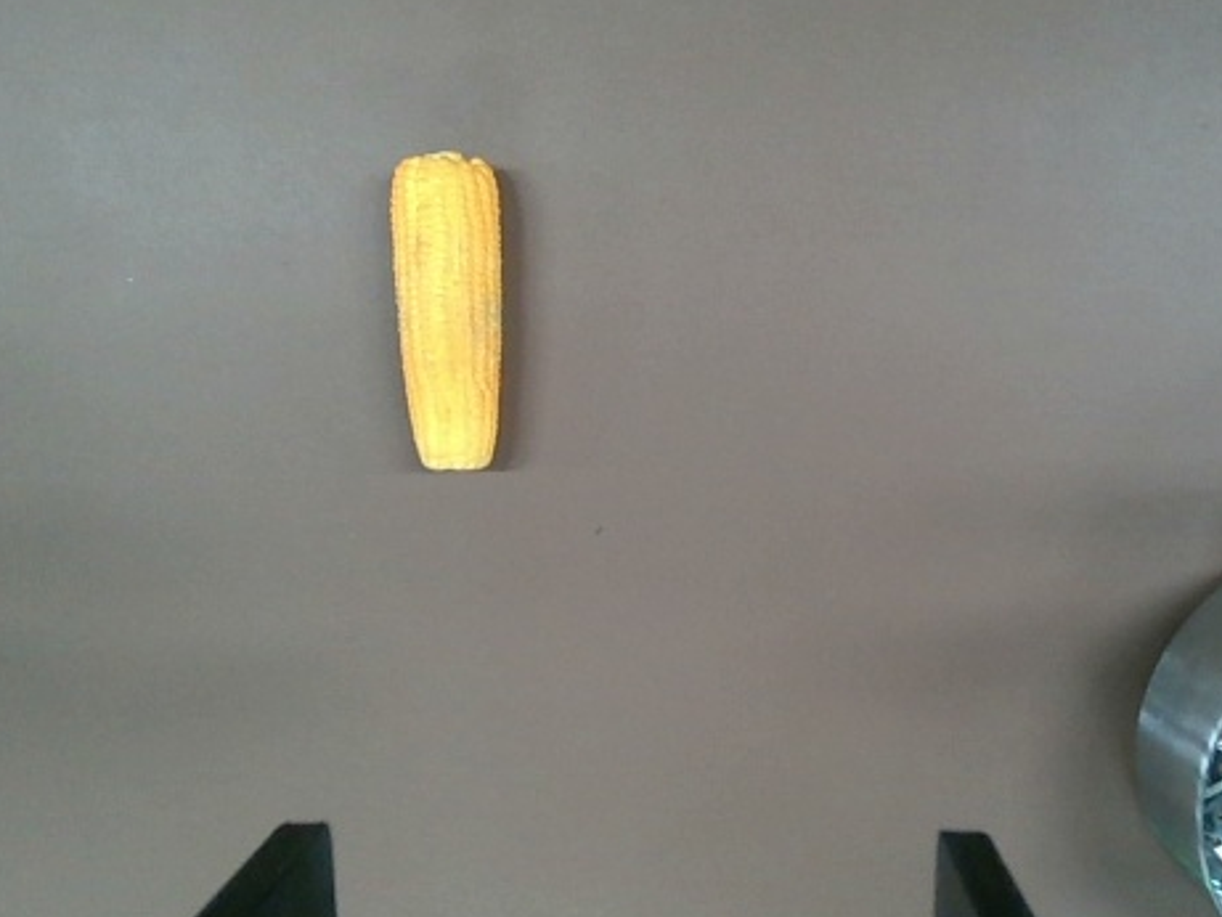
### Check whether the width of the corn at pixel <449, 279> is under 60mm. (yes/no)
yes

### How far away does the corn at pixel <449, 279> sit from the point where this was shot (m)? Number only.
0.492

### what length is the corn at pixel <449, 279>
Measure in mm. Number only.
151

